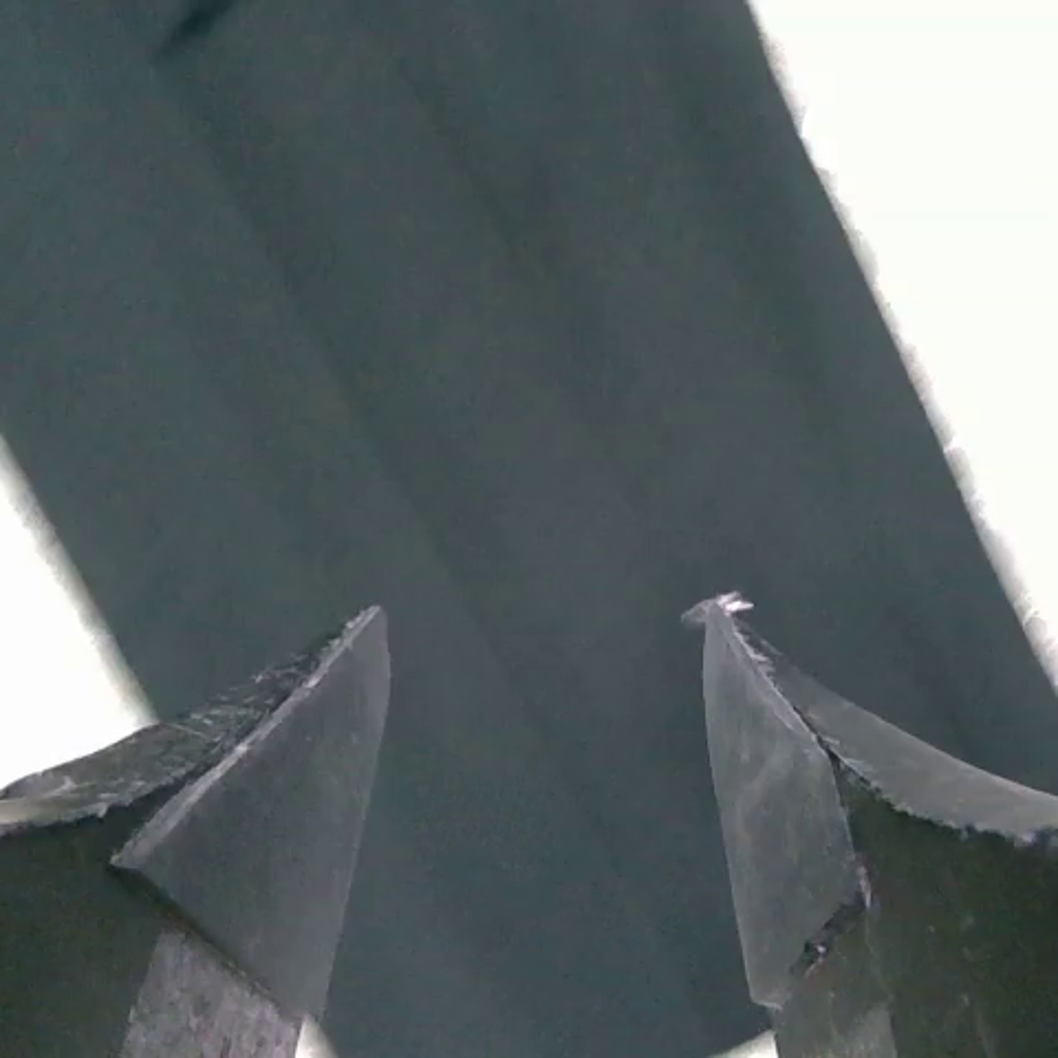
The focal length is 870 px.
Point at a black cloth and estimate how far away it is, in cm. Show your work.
Pixel: (459, 314)
Opposite edges: (108, 625), (838, 224)
Size in the image = sqrt((838 - 108)**2 + (625 - 224)**2) = 833 px
True size ~ 26.8 cm
Depth = focal length * true size / size in the image = 870 * 26.8 / 833 = 28.0 cm
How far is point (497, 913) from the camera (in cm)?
29.0
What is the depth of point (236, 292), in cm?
26.1
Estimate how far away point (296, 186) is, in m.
0.259
